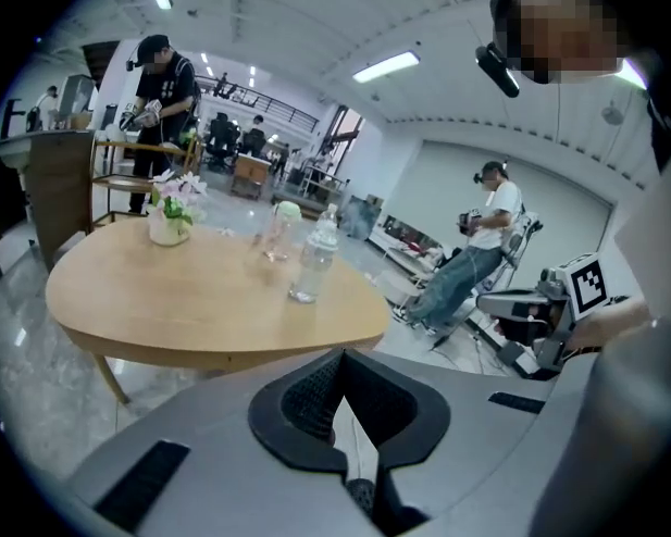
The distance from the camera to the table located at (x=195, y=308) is 0.25 metres.
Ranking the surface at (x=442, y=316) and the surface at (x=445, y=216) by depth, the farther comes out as the surface at (x=445, y=216).
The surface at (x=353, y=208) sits 3.15 metres from the camera.
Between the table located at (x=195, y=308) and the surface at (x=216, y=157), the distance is 4.17 metres.
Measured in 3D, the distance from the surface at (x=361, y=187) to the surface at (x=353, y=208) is 1.00 metres.
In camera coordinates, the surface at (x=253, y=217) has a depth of 2.03 metres.
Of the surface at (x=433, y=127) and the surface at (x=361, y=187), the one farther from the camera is the surface at (x=361, y=187).
